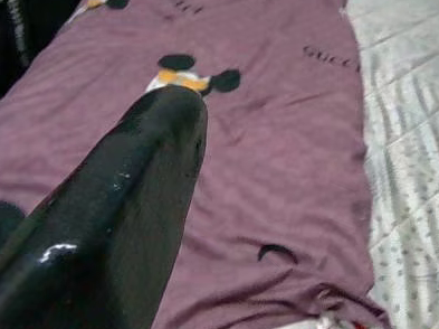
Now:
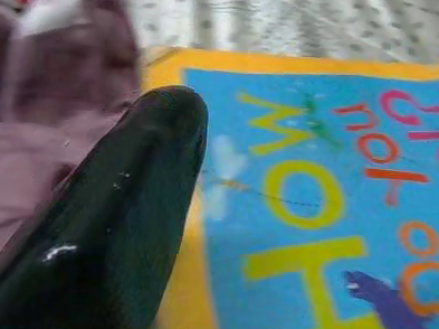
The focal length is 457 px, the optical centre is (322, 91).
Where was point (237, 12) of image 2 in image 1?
[431, 285]
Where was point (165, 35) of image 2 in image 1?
[393, 304]
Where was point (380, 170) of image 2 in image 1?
out of view
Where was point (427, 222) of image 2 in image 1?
out of view
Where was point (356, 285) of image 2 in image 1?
out of view
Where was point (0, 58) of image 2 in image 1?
out of view
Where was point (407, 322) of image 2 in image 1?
out of view
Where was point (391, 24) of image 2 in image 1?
out of view
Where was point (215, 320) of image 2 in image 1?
out of view
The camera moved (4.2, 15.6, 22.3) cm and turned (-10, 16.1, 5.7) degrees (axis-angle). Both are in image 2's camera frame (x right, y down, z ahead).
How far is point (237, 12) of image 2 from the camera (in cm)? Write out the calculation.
Same point in image 1: (431, 285)
Lens distortion: small
Corrected for the turn = (431, 285) rotated by (10, -16.1, -5.7) degrees = (312, 187)
Disparity in y = 187 - 12 = 175 px
Pixels from centre = 187 - 91 = 96 px
Depth = (focal length * move down - pixels from centre * move ahead) / disparity = (457 * 15.6 - 96 * 22.3) / 175 = (7129.2 - 2140.8) / 175 = 4988.4 / 175 = 28.5 cm
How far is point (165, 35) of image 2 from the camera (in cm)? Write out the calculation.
Same point in image 1: (393, 304)
Lens distortion: small
Corrected for the turn = (393, 304) rotated by (10, -16.1, -5.7) degrees = (279, 210)
Disparity in y = 210 - 35 = 175 px
Pixels from centre = 210 - 91 = 119 px
Depth = (focal length * move down - pixels from centre * move ahead) / disparity = (457 * 15.6 - 119 * 22.3) / 175 = (7129.2 - 2653.7) / 175 = 4475.5 / 175 = 25.6 cm
